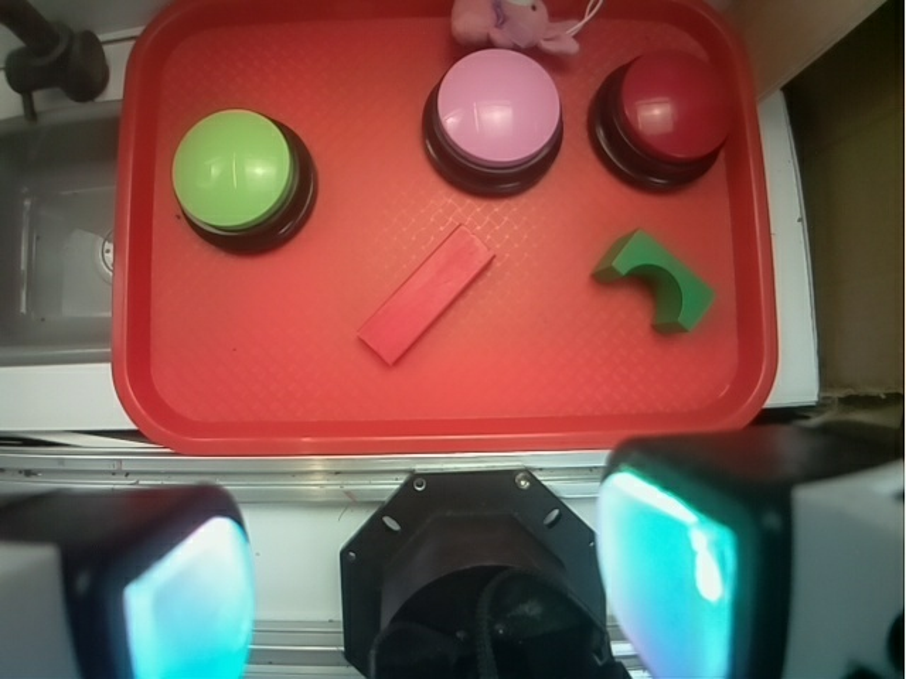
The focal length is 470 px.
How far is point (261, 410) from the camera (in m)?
0.284
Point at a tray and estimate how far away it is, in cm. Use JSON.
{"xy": [156, 395], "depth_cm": 28.1}
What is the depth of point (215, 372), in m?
0.284
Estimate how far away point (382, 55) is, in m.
0.297
